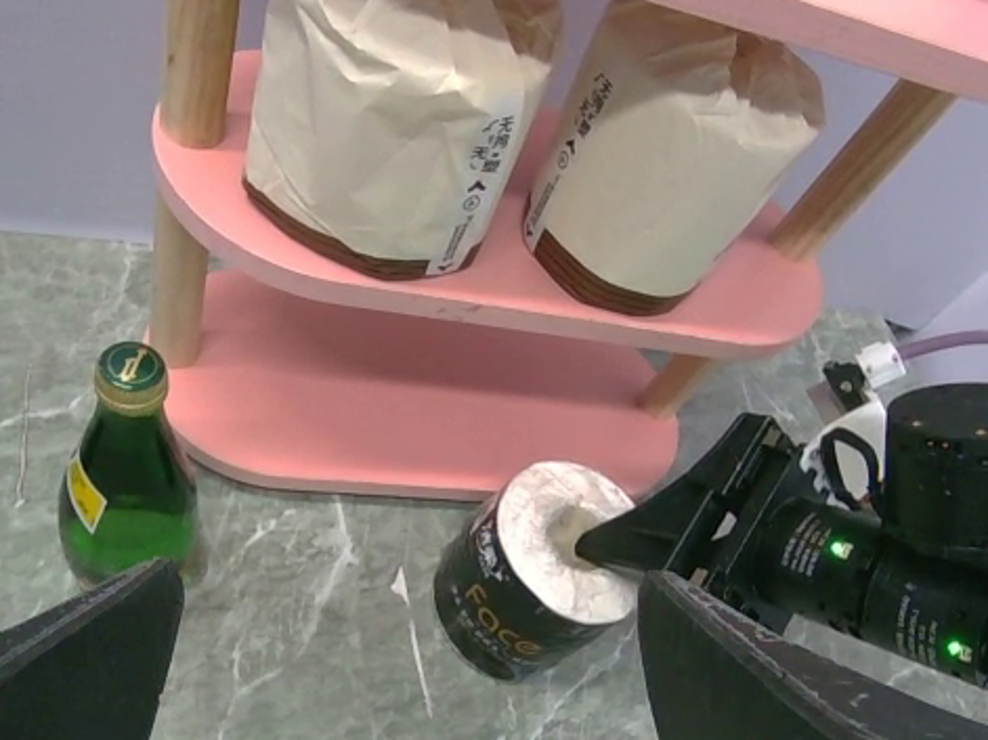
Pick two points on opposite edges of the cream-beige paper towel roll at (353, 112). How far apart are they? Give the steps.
Physical span ≈ 11.5 cm
Opposite edges: (254, 99), (524, 137)
Span in pixels = √((524 − 254)² + (137 − 99)²) = 273 px
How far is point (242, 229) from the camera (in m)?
0.375
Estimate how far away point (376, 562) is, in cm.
52.9
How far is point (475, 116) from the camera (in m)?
0.310
